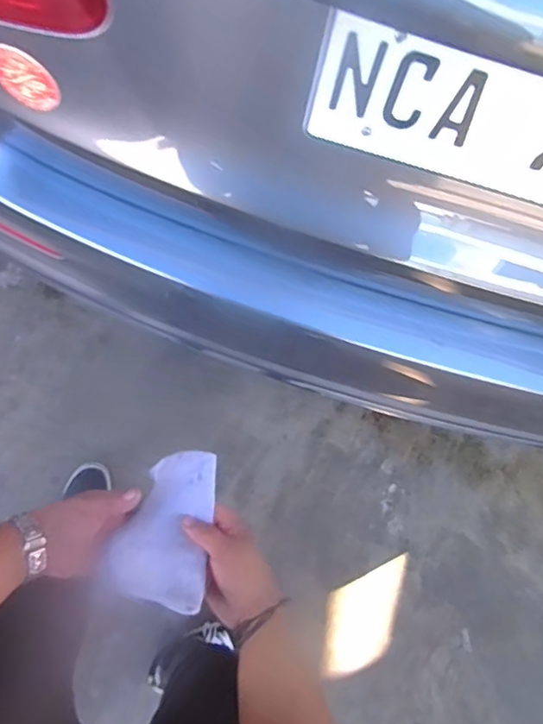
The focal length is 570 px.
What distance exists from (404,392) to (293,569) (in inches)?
18.40

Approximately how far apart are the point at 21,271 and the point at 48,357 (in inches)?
9.18

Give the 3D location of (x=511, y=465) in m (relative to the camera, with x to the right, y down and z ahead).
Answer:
(0.581, 0.251, 1.377)

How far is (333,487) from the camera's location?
4.232 ft

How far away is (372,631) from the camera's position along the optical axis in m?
1.25

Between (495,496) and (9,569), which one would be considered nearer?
(9,569)

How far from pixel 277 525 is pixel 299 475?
0.14 metres

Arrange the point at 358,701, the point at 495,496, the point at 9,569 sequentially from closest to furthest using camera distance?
the point at 9,569, the point at 358,701, the point at 495,496

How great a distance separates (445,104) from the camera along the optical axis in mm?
483

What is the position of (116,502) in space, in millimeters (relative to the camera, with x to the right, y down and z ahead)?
(-154, 141, 566)

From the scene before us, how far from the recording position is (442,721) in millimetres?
1234

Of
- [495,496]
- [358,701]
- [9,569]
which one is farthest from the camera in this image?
[495,496]

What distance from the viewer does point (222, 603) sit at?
1.820ft

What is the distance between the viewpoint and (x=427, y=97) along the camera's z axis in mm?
481

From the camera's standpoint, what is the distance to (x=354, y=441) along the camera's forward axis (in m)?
1.36

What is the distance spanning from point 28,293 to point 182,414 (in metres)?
0.47

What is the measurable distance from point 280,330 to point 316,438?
272 mm

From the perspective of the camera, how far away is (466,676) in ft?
4.17

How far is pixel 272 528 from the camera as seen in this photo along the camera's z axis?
1216 mm

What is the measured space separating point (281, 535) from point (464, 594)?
458mm

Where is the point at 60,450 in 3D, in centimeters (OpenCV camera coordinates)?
(-48.8, 20.5, 131.4)

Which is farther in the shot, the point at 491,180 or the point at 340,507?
the point at 340,507

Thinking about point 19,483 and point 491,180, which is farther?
point 19,483
